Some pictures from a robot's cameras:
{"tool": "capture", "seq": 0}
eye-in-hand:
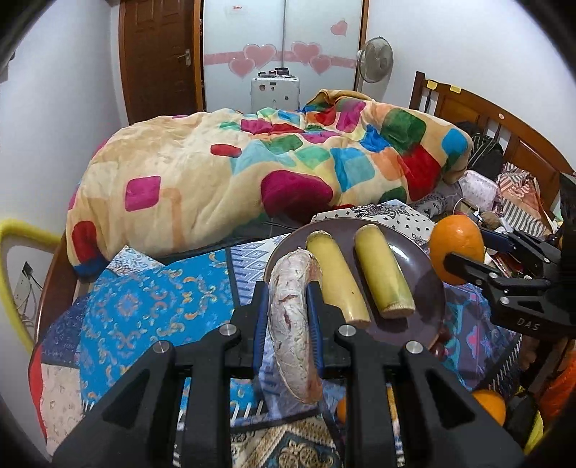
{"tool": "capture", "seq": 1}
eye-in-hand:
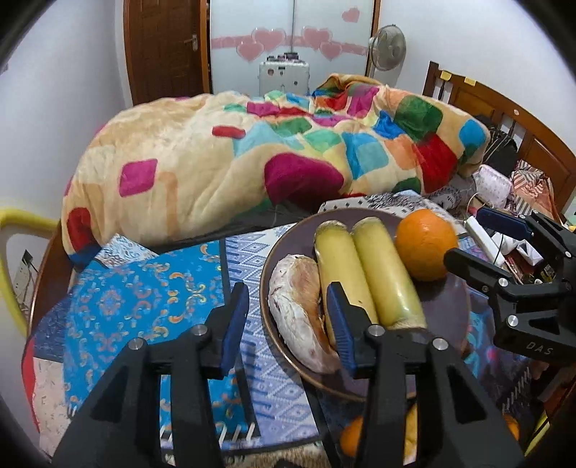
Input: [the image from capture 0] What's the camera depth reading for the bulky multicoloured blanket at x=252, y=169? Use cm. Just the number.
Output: 41.5
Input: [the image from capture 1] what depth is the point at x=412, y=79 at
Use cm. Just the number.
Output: 123.2
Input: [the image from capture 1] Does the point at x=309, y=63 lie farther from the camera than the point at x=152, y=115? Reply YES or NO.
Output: YES
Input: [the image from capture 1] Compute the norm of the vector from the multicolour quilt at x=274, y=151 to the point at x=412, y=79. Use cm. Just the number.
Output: 170.3
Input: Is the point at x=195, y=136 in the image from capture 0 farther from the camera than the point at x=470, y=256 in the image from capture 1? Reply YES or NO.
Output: YES
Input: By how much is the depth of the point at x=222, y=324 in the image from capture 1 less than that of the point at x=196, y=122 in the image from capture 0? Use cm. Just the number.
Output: 63.1
